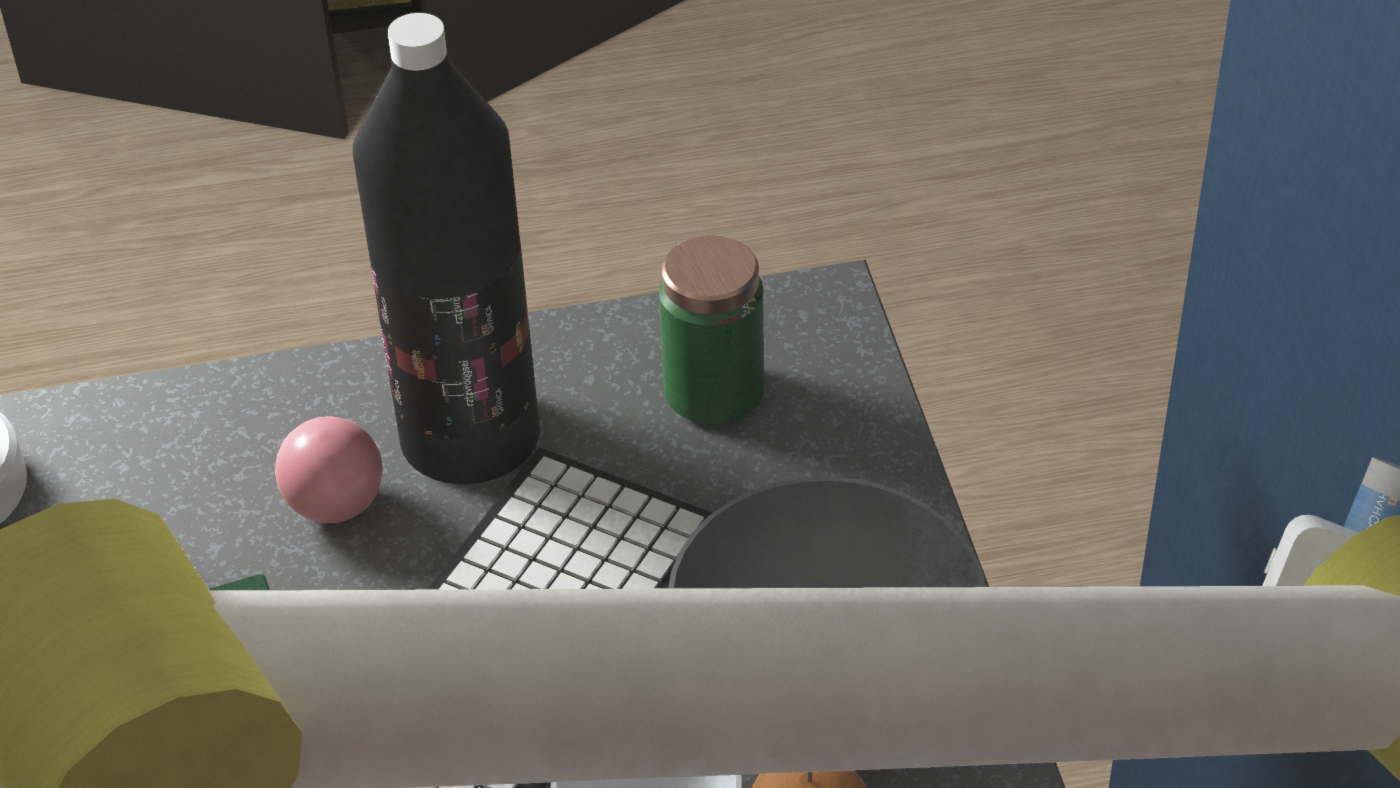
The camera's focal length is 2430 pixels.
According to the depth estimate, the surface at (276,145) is 3.0m from the camera.
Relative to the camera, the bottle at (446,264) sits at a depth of 1.4m.
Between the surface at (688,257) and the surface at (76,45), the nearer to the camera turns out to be the surface at (688,257).
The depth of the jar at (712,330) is 1.5m.
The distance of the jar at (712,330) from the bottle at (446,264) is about 0.2m.
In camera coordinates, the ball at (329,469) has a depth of 1.4m.
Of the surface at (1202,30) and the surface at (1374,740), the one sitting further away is the surface at (1202,30).
